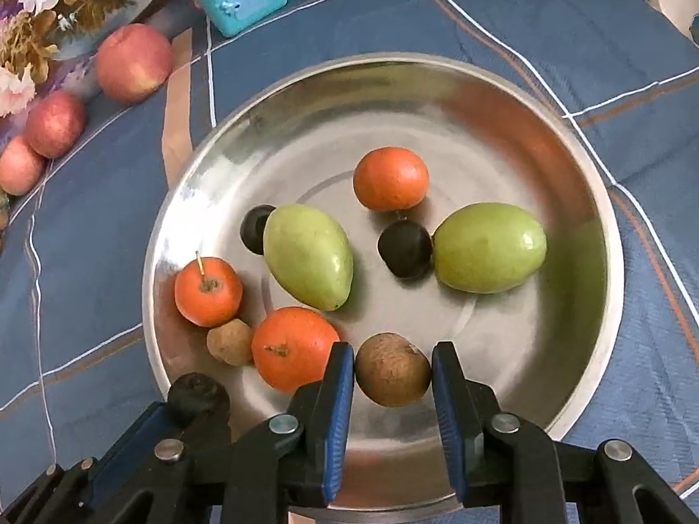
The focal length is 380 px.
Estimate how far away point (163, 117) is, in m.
0.25
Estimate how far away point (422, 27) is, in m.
0.24
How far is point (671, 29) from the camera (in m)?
0.21
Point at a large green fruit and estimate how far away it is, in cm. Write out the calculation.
Pixel: (306, 249)
Edges: (308, 206), (308, 304)
Apparent span = 304 - 206 = 98 px
Physical span ≈ 4.5 cm
Distance from the camera = focal length · physical span / apparent span = 380 · 4.5 / 98 = 17.4 cm
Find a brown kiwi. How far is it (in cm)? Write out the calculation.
Pixel: (391, 368)
Edges: (370, 398), (413, 345)
Apparent span = √((413 - 370)² + (398 - 345)²) = 68 px
Physical span ≈ 2.3 cm
Distance from the camera = focal length · physical span / apparent span = 380 · 2.3 / 68 = 12.9 cm
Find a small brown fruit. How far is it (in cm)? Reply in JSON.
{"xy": [228, 343], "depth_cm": 16.8}
